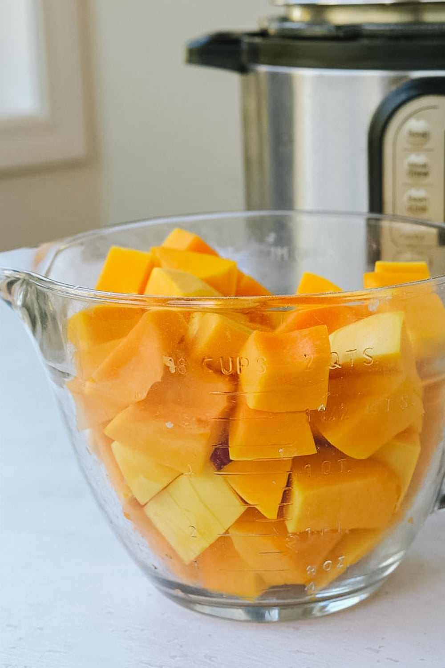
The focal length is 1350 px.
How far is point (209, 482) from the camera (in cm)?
59.5
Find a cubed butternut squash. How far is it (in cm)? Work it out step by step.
Location: (339, 493)
Edge pixels: (290, 494), (399, 492)
Size in pixels = √((399 - 290)² + (494 - 492)²) = 109 px
Real size ≈ 4.9 cm
Distance = focal length · real size / size in pixels = 1350 · 4.9 / 109 = 60.7 cm
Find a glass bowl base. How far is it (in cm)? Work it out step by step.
Location: (277, 606)
Edge pixels: (168, 598), (375, 592)
Size in pixels = √((375 - 168)² + (598 - 592)²) = 207 px
Real size ≈ 9.7 cm
Distance = focal length · real size / size in pixels = 1350 · 9.7 / 207 = 63.3 cm
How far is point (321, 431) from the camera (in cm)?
58.7
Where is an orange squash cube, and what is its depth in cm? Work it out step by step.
Location: (176, 420)
Edge pixels: (123, 444), (228, 395)
Size in pixels = √((228 - 123)² + (444 - 395)²) = 116 px
Real size ≈ 5.1 cm
Distance = focal length · real size / size in pixels = 1350 · 5.1 / 116 = 59.4 cm
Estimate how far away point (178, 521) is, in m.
0.609
